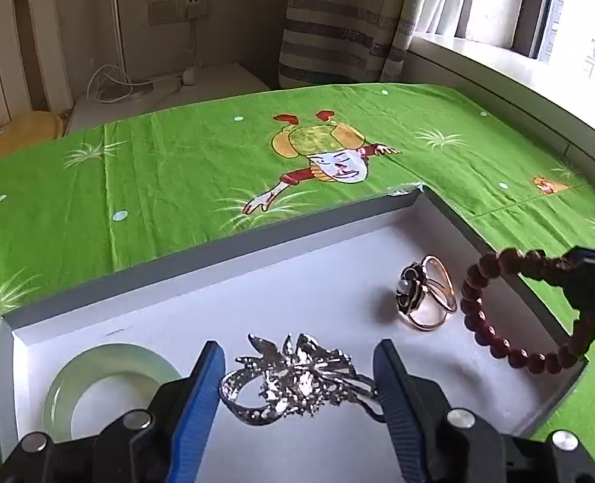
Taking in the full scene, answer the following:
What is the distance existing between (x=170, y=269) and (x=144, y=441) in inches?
5.29

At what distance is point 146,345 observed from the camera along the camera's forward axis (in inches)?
7.08

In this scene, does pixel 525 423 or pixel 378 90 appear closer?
pixel 525 423

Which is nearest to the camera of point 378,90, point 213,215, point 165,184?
point 213,215

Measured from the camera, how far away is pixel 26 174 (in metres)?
0.306

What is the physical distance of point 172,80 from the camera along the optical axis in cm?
89.7

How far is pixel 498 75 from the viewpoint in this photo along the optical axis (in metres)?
0.477

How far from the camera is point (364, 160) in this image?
0.335 m

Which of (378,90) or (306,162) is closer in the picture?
(306,162)

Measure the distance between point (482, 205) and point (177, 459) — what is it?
30.6 centimetres

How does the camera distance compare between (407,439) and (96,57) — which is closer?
(407,439)

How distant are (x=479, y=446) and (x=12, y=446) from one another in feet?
0.602

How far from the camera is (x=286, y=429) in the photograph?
0.506ft

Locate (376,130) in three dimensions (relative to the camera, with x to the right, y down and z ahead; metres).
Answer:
(0.087, -0.123, 0.385)

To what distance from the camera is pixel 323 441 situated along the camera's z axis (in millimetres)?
151

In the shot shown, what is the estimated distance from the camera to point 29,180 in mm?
297

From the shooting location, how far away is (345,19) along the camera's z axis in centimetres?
73.7

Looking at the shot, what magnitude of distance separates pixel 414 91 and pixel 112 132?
420mm

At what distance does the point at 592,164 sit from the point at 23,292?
628 millimetres

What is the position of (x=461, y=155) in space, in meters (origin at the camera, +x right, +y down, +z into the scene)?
(0.177, -0.095, 0.363)

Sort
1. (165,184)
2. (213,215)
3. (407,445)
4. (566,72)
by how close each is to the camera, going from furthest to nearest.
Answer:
(566,72) > (165,184) > (213,215) > (407,445)

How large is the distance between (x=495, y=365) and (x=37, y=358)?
0.267 m

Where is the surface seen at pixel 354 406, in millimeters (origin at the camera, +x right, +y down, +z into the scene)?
(28, 80, 164)
